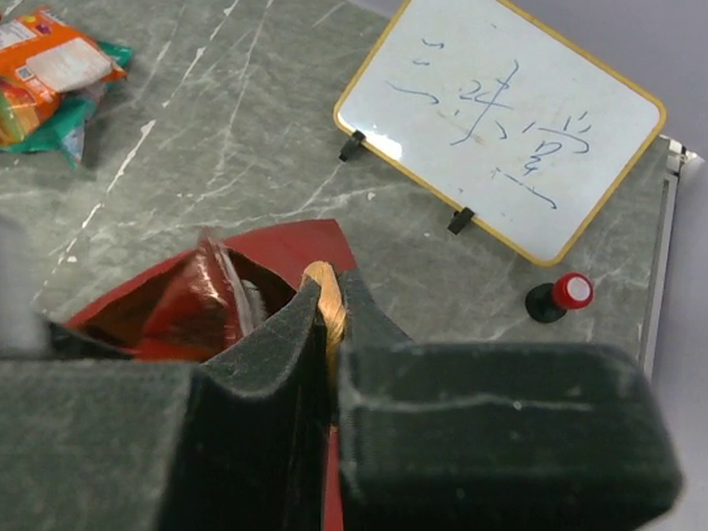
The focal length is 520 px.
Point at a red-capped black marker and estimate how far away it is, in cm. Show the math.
Location: (548, 301)
Edge pixels: (554, 282), (566, 313)
Apparent size = √((566 − 554)² + (313 − 282)²) = 33 px
Real size ≈ 3.4 cm
Distance from the camera = focal length × real size ÷ apparent size = 520 × 3.4 ÷ 33 = 53.6 cm
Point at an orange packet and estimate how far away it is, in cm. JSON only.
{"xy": [18, 67], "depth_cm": 49.2}
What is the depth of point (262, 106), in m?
0.61
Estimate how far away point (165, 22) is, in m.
0.63
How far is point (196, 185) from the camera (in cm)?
55.8
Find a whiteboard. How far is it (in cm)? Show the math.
Location: (487, 106)
Edge pixels: (383, 35), (610, 191)
Apparent size = √((610 − 383)² + (191 − 35)²) = 275 px
Real size ≈ 29.6 cm
Distance from the camera = focal length × real size ÷ apparent size = 520 × 29.6 ÷ 275 = 56.0 cm
